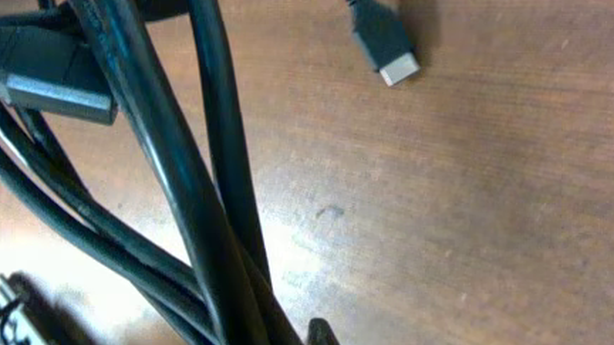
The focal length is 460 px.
### depth of point x=506, y=344
Use cm. Return JSON.
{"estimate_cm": 17.5}

### Looking at this photo, would you say point x=138, y=92 is nearer to the camera than point x=39, y=166? Return JSON.
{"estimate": true}

### Point x=506, y=344 from point x=138, y=92, distance? Use cm. Return JSON.
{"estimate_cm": 16.2}

### Which one is closer to the lens, point x=337, y=41 or point x=604, y=41, in this image? Return JSON.
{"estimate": "point x=604, y=41"}

